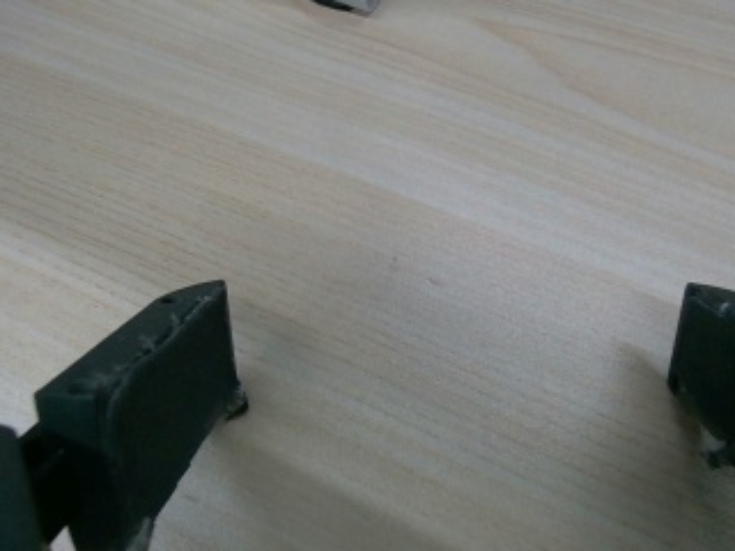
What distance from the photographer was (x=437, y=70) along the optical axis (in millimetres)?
142

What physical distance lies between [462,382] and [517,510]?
2.5 cm

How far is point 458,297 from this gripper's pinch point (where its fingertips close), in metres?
0.004

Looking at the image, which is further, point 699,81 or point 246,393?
point 699,81

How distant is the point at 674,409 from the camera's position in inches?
3.69

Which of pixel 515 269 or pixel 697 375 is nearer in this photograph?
pixel 697 375

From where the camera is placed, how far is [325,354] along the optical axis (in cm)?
10.5

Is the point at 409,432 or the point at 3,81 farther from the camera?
the point at 3,81

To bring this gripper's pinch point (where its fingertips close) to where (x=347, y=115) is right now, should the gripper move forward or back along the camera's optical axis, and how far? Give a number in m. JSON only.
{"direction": "forward", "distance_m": 0.024}

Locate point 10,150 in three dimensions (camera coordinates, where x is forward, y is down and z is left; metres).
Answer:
(0.136, -0.032, 0.092)

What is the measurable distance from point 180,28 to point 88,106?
0.037m

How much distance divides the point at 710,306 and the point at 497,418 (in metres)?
0.043

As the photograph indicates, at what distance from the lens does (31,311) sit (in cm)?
11.4

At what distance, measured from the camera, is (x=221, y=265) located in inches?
4.57

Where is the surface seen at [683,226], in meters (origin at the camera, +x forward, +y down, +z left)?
(0.113, -0.012, -0.075)

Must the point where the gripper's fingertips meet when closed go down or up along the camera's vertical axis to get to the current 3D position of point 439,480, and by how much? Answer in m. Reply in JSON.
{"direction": "down", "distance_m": 0.032}

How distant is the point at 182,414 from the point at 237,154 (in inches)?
3.09

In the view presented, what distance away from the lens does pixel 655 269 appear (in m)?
0.108

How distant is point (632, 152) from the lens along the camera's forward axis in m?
0.124

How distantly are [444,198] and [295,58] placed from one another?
0.214 feet

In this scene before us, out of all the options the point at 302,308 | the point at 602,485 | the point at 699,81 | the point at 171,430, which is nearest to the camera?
the point at 171,430

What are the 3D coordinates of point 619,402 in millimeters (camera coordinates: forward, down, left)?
(95, 25, -50)

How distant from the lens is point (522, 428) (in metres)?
0.095

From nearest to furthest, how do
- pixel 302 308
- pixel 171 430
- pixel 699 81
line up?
pixel 171 430
pixel 302 308
pixel 699 81

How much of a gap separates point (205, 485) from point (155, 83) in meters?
0.110

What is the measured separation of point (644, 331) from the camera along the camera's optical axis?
102 millimetres

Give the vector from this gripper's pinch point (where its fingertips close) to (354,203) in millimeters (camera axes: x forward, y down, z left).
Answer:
(11, -24, 21)
